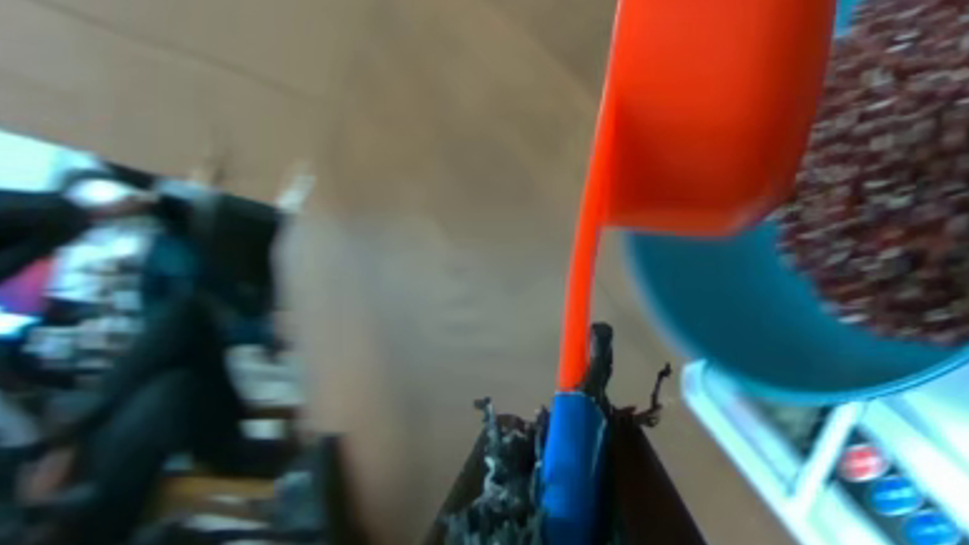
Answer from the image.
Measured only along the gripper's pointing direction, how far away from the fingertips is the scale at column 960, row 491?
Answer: 96 mm.
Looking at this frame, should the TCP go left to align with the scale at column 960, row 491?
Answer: No.
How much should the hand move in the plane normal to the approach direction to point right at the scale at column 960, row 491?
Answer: Right: 103 mm, then down: 106 mm.
